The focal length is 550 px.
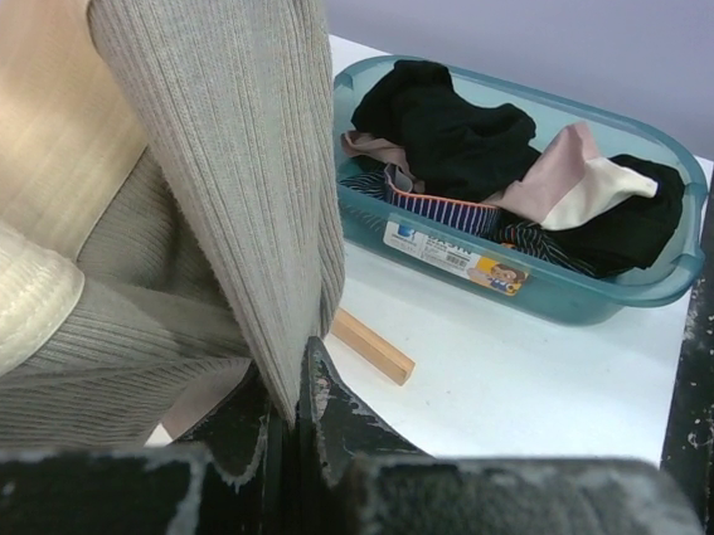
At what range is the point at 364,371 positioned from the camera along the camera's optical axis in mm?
451

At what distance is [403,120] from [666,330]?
30.7cm

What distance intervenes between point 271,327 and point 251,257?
0.01 metres

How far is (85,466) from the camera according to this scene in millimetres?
31

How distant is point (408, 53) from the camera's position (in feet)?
2.71

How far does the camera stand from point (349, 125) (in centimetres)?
58.7

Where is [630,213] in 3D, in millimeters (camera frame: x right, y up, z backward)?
(235, 47, -498)

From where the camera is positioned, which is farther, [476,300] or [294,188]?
[476,300]

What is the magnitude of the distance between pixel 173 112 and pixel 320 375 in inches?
2.37

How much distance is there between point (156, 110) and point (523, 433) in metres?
0.42

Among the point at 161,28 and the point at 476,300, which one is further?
the point at 476,300

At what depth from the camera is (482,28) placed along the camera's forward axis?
0.76m

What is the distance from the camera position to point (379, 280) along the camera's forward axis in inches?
20.24

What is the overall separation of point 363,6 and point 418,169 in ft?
1.42

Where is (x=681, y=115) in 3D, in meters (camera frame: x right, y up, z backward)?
(0.402, 0.190, -0.721)

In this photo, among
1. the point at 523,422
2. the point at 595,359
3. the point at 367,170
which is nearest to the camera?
the point at 523,422

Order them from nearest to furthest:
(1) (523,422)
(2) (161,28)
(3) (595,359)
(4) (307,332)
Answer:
(2) (161,28) < (4) (307,332) < (1) (523,422) < (3) (595,359)

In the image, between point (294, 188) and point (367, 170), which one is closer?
point (294, 188)

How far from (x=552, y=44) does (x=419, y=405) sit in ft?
1.75

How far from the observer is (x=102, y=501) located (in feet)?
0.10

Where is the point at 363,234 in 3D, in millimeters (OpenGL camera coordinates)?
(4, 31, -517)

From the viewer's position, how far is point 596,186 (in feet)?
1.61

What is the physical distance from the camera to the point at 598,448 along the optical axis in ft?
1.43
